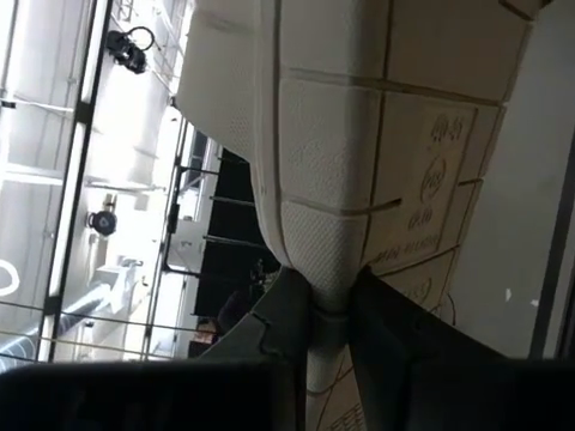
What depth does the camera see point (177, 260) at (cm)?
364.9
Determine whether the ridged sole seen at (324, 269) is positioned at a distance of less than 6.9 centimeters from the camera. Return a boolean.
false
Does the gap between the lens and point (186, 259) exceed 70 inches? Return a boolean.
true
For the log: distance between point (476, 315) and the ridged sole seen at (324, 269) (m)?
2.301
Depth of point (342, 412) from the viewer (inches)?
4.2
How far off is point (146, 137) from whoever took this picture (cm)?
391.6
